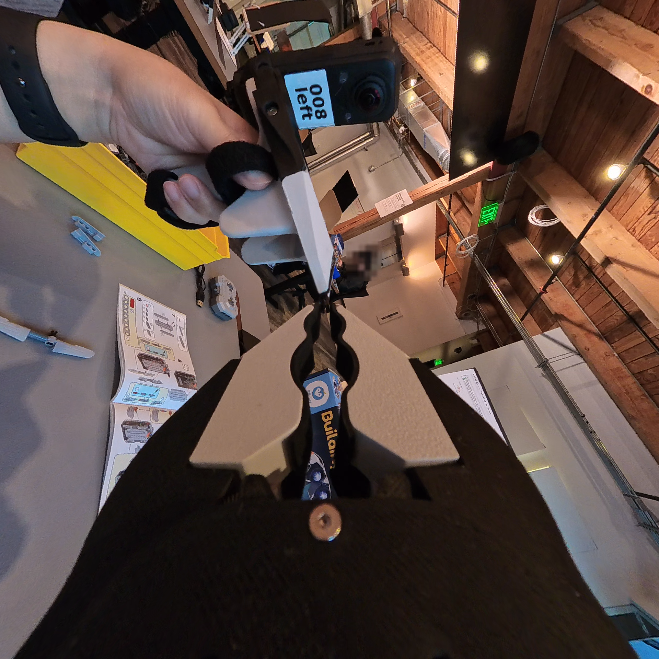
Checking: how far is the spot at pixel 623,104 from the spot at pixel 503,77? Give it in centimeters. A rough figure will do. ~97 centimeters.
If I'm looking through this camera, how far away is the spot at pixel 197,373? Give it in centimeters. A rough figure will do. ~50 centimeters.
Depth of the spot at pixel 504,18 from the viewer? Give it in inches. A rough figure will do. ~84 inches.
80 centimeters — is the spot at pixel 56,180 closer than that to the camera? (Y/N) Y.
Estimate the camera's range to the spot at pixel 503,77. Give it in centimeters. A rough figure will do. ~250 centimeters.
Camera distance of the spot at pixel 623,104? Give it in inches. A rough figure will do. ~89 inches.
